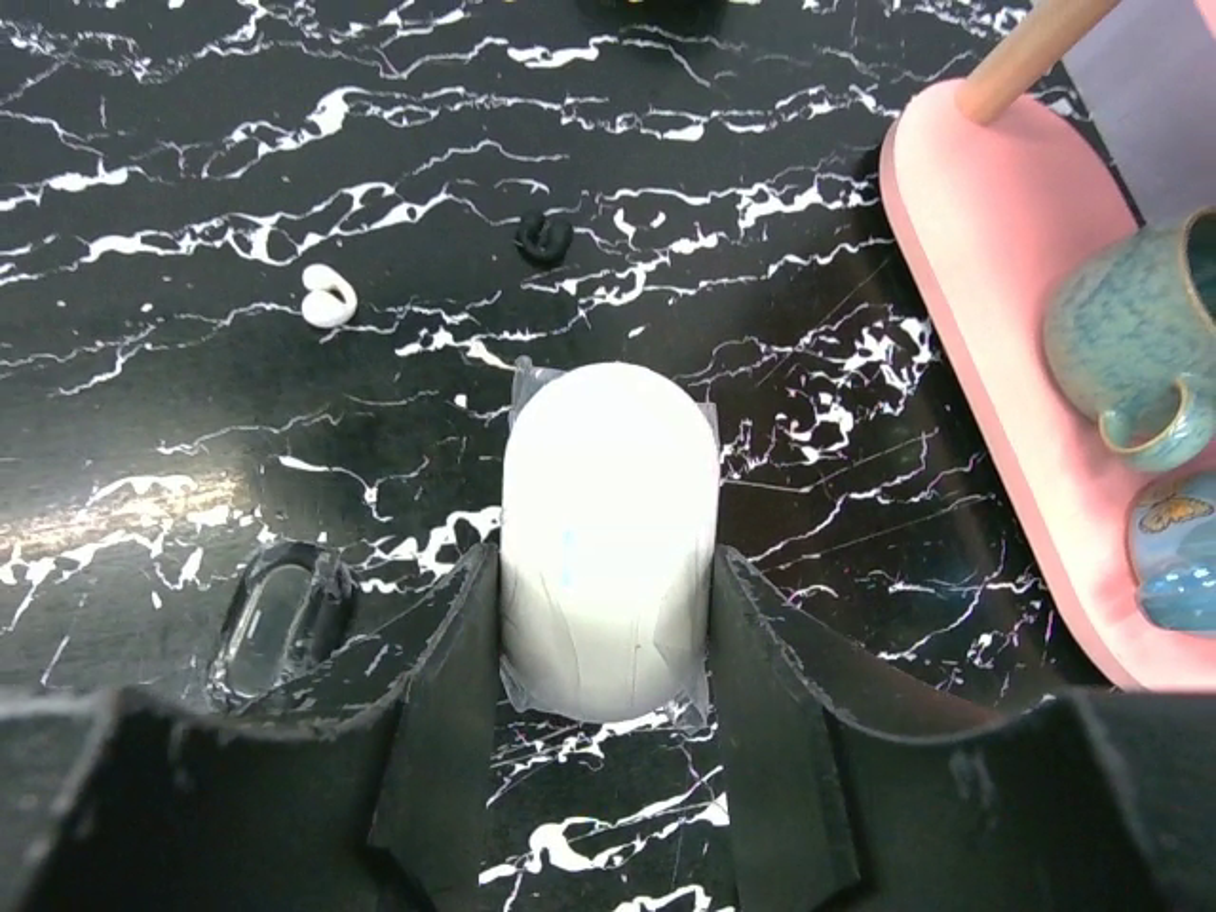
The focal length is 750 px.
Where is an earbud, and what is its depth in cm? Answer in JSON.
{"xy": [331, 303], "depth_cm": 32.6}
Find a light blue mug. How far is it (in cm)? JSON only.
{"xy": [1129, 327], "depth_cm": 34.9}
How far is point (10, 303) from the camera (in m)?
0.29
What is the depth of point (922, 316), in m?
0.43
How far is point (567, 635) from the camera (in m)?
0.13
